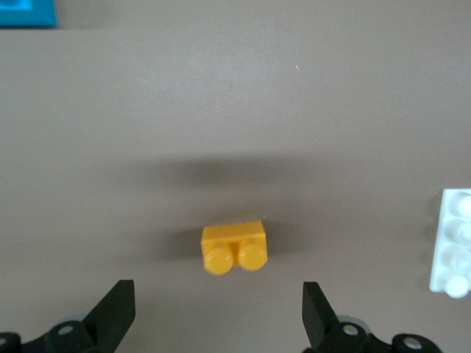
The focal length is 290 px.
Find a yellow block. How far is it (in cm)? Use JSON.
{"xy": [229, 245], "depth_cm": 27.9}
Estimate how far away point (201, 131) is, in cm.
28.9
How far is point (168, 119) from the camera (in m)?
0.284
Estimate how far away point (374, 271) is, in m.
0.335
